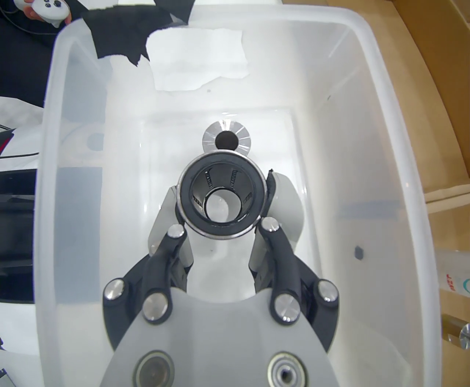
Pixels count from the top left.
the bearing sleeve compared to the silver disc, nearer	bearing sleeve
the bearing sleeve width (mm)	52
the torn white paper label vs the bin nearer	bin
